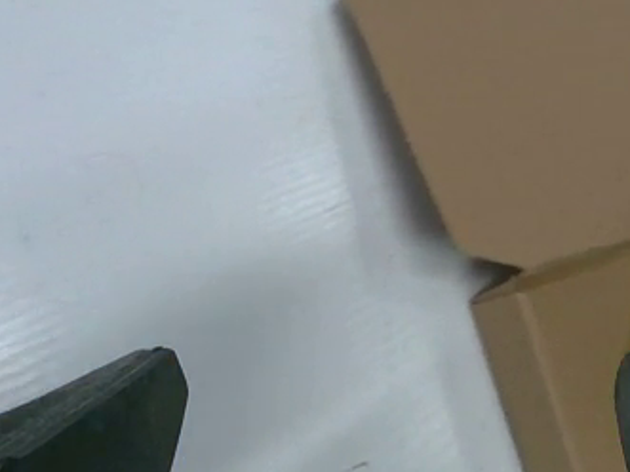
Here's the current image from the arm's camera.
- Pick the nearer of pixel (623,90) and pixel (231,457).
- Going with pixel (231,457).
- Tell me the distance from the camera to pixel (288,80).
- It's 270 millimetres away.
- Tell me the distance from the viewpoint to pixel (151,288).
- 233 millimetres, roughly.
- pixel (120,330) or pixel (261,107) nearer to camera
- pixel (120,330)
